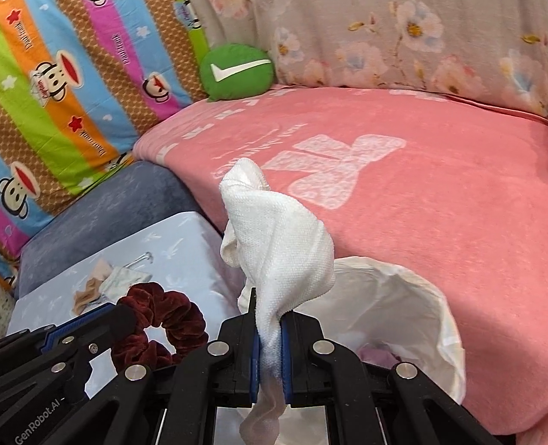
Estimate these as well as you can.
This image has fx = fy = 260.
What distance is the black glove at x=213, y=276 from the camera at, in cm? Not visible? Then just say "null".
null
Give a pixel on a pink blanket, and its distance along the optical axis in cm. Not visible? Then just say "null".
x=440, y=211, 33.3 cm
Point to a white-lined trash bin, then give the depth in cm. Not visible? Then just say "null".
x=436, y=310, 24.9 cm
